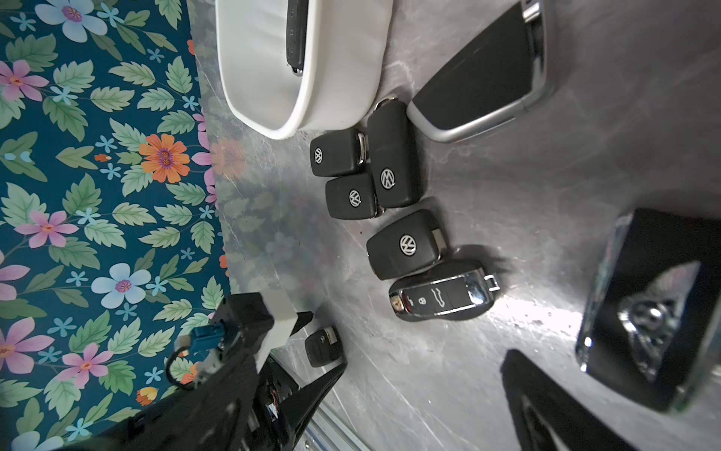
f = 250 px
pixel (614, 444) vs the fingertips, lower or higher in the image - lower
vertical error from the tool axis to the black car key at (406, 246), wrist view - up 0.3 cm
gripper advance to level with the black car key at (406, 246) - 7.2 cm
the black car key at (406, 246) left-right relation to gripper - right
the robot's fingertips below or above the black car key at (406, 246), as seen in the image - below
